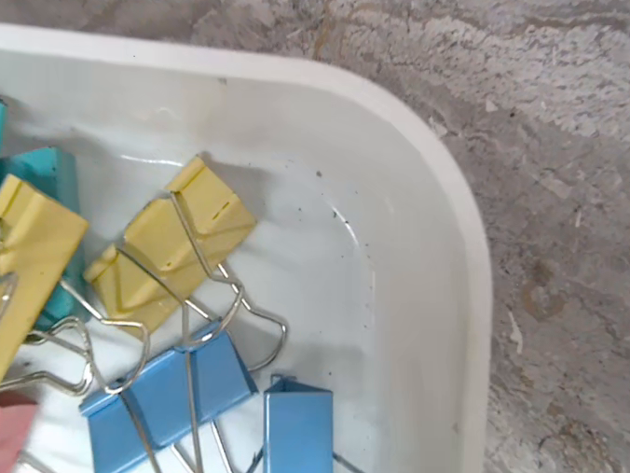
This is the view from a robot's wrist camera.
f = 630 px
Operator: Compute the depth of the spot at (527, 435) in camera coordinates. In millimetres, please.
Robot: Around 218 millimetres.
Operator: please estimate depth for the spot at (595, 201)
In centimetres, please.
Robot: 22.3 centimetres or so.
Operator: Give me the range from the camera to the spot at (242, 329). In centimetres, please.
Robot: Looks like 20.6 centimetres.
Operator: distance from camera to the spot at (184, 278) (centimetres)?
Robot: It's 19.5 centimetres away.
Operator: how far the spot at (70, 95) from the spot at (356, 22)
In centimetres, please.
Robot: 10.0 centimetres
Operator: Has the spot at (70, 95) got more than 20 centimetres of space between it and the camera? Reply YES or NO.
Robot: NO.
